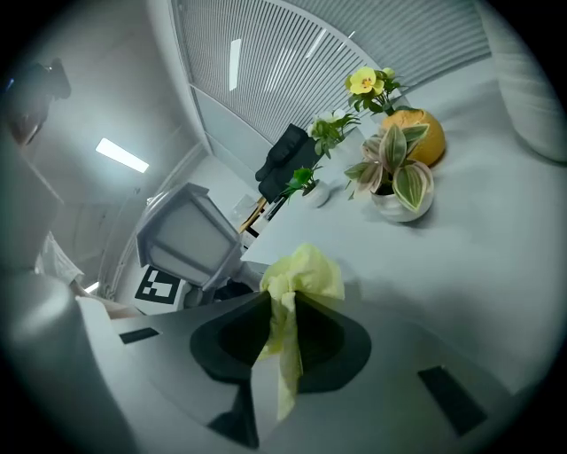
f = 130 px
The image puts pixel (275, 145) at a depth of 96.3 cm.
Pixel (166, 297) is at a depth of 10.9 cm.
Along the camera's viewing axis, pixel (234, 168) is 293.4 cm out.
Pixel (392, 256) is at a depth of 10.2 cm.
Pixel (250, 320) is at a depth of 7.4 cm.
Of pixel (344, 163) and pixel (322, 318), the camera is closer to pixel (322, 318).
